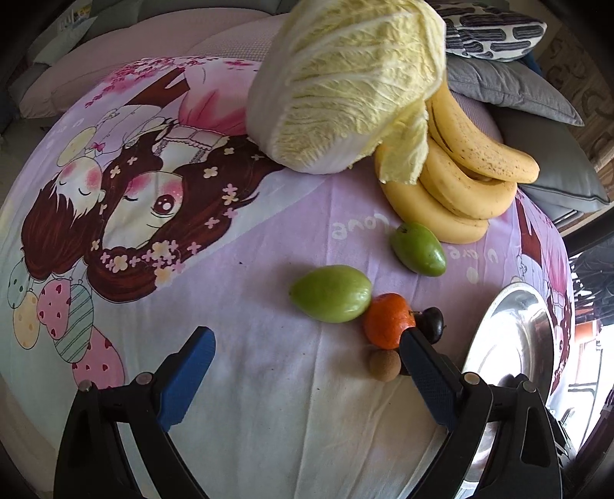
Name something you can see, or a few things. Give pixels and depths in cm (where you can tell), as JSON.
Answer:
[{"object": "green fruit", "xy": [331, 293], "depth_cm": 14.6}, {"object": "napa cabbage", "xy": [345, 80], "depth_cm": 9.1}, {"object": "brown fruit", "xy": [385, 365], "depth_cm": 15.1}, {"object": "dark plum", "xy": [430, 324], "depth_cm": 15.9}, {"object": "patterned pillow", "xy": [491, 30]}]

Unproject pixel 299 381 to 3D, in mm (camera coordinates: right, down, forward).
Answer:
(-5, 83, 153)

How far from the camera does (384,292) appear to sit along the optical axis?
184mm

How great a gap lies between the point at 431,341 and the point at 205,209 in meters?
0.212

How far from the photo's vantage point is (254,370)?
0.150 m

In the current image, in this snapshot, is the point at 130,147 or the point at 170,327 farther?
the point at 130,147

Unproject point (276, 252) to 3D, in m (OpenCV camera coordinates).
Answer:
(-0.022, -0.009, 0.177)

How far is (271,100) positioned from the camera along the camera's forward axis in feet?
0.403

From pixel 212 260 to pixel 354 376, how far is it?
5.45 inches

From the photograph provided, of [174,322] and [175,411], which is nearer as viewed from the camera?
[175,411]

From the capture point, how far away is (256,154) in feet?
0.659

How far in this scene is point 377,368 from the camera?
5.99 inches

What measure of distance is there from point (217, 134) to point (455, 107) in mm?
218

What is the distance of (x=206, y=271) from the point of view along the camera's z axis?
0.164 metres

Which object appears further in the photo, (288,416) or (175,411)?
(288,416)

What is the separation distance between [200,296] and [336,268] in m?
0.099

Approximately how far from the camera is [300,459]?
0.133 metres

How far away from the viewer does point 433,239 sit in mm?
175
